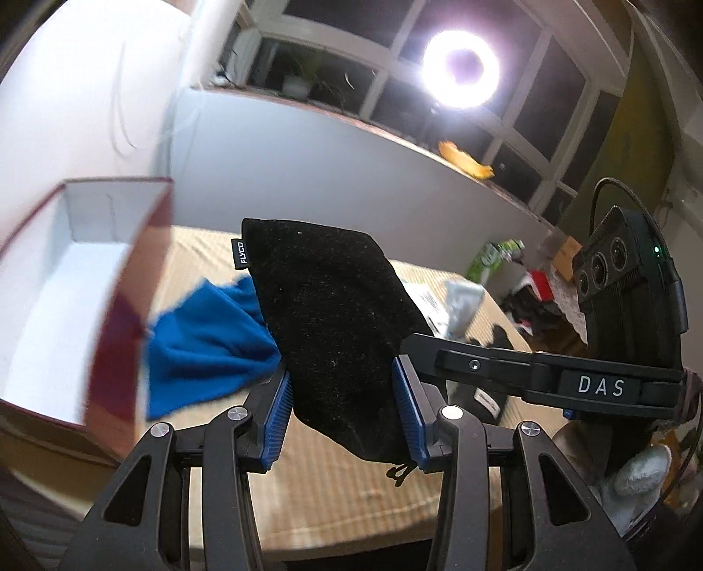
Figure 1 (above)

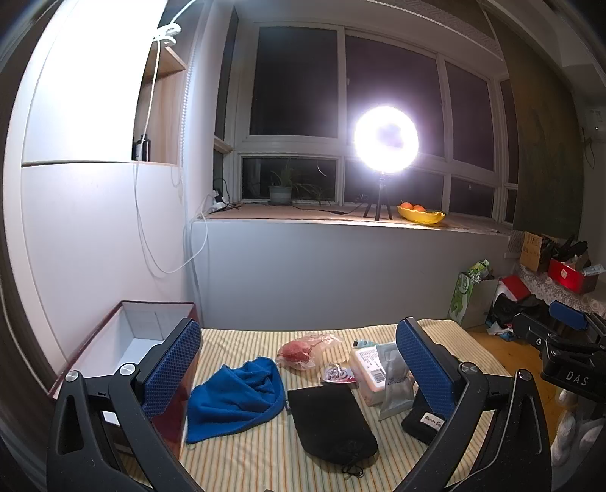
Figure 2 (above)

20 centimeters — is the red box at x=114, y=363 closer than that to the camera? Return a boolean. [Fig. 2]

false

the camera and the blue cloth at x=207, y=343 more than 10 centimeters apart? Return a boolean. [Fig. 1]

true

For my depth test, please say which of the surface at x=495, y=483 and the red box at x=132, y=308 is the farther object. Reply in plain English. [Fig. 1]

The surface at x=495, y=483, I'd say.

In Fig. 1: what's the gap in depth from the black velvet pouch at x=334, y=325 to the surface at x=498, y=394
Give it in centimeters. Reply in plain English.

Around 15.3 centimeters, I think.

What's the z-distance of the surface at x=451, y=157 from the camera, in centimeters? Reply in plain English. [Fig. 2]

It's 147.4 centimeters away.

